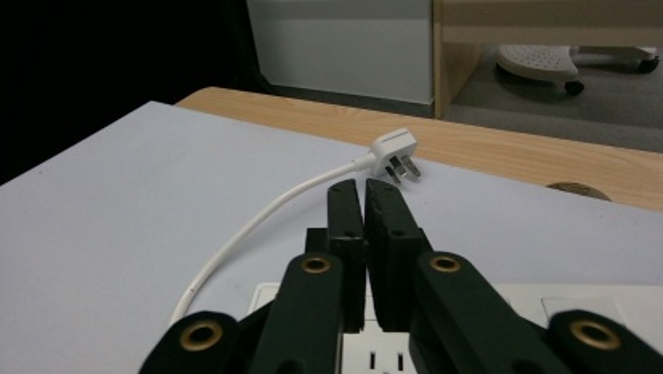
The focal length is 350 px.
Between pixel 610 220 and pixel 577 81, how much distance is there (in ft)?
5.034

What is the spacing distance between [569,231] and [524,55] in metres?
1.636

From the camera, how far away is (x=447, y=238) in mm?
235

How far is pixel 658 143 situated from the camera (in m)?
1.138

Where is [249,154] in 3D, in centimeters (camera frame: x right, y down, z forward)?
(-8.5, -3.3, 36.2)

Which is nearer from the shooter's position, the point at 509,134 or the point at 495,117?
the point at 509,134

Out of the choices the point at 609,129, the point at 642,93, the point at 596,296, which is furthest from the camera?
the point at 642,93

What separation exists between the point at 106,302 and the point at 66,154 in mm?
299

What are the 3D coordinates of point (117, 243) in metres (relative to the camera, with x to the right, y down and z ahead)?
(-0.181, 0.048, 0.293)

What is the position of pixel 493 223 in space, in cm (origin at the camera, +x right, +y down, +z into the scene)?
(11.0, 2.5, 23.7)

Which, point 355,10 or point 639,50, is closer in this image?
point 355,10

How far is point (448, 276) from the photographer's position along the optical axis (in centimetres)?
6.5

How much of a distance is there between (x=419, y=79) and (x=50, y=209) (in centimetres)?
131.3

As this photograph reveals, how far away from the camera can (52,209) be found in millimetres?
353

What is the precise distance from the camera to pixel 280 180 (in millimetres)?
319

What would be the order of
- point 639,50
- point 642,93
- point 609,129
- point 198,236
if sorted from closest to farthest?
point 198,236 < point 609,129 < point 642,93 < point 639,50

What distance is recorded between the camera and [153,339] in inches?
8.52

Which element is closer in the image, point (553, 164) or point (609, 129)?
point (553, 164)

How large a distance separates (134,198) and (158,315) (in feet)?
0.508

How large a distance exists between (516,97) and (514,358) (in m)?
1.703

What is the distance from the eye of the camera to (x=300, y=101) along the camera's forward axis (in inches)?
18.99

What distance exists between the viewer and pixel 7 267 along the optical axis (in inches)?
11.62

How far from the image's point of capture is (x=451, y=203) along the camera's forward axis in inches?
10.18
